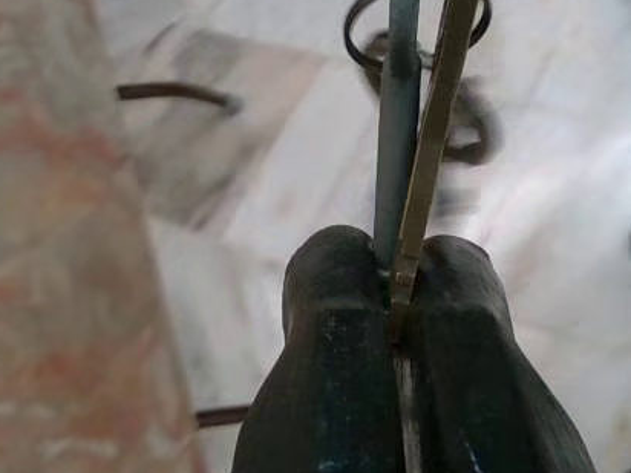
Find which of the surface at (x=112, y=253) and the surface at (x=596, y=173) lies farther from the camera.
the surface at (x=596, y=173)
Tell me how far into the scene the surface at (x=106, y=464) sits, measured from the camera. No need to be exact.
49 centimetres
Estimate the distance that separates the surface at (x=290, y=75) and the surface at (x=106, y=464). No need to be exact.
60 centimetres
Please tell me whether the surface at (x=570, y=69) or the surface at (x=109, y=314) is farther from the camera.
the surface at (x=570, y=69)
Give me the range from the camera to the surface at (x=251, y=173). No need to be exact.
91 centimetres
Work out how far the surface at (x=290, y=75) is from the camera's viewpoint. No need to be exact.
91 centimetres
